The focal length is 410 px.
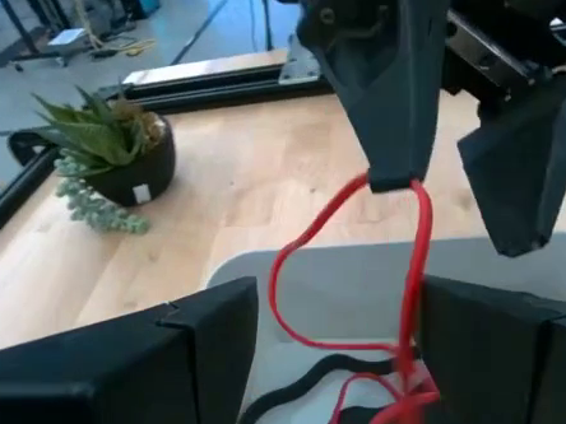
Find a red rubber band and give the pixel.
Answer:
[344,284]

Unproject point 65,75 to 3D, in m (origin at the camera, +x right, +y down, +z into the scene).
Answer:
(-1.846, -1.159, 3.538)

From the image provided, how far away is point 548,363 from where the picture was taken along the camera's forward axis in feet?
0.196

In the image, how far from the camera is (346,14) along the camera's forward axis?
0.444ft

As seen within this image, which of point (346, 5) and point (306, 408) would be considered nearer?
point (346, 5)

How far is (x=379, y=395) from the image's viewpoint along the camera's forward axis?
0.745 feet

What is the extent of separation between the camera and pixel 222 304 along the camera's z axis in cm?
7.9

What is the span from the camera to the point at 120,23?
13.586 ft

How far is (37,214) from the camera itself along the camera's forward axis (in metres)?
0.453

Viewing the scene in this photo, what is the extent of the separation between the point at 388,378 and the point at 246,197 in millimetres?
219

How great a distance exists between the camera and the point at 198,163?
1.518 feet

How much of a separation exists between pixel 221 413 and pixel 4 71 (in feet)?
16.245

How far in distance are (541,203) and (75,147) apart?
0.363 metres

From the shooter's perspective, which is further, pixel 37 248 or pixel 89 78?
pixel 89 78

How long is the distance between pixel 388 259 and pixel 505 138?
0.089 meters

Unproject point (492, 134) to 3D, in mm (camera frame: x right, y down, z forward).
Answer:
(78, -29, 151)

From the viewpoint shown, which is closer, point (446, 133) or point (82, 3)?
point (446, 133)

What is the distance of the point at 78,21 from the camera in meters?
3.911
